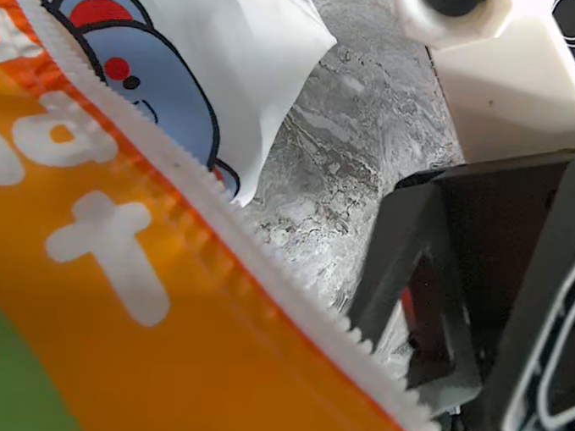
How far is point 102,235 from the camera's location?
14.1cm

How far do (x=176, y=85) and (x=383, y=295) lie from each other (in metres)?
0.183

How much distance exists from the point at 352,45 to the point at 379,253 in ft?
1.324

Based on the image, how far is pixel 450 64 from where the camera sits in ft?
0.541

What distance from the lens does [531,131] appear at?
16.8cm

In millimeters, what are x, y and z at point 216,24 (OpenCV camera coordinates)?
(-35, -99, 332)

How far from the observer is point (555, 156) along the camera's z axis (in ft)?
0.525

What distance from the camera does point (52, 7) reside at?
26.3cm

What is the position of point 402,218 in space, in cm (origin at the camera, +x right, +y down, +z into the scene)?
(3.6, 0.0, 17.6)

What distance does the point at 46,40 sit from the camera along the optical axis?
7.60 inches

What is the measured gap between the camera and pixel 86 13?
0.893 feet

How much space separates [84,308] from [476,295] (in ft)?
0.371

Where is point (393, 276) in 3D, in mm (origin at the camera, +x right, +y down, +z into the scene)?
(30, 16, 159)

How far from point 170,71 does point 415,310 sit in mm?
177

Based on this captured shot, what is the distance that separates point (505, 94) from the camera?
162 millimetres

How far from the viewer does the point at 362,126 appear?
0.516 meters
